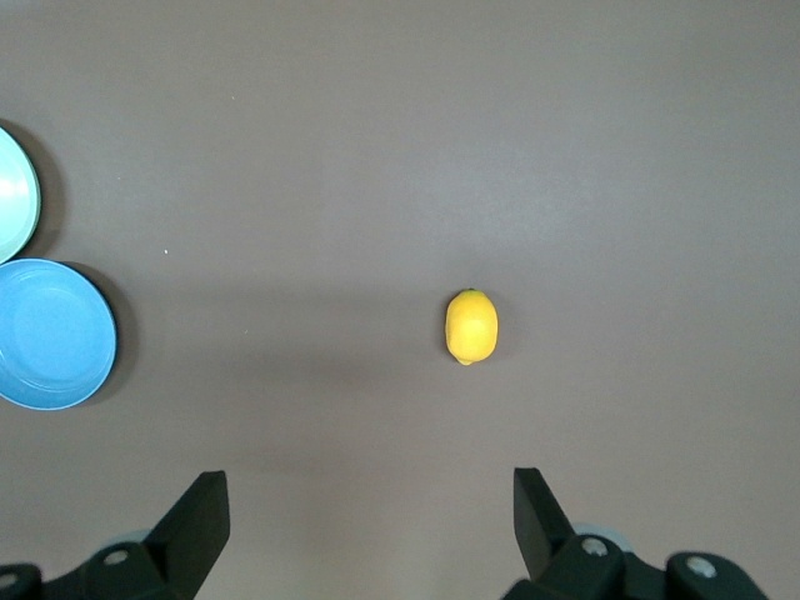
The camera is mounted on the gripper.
I'm about to grab the lemon. How wide is it? 61 mm
Give the true size of the lemon along its longest axis. 88 mm
What is the distance between the camera and the lemon? 555 mm
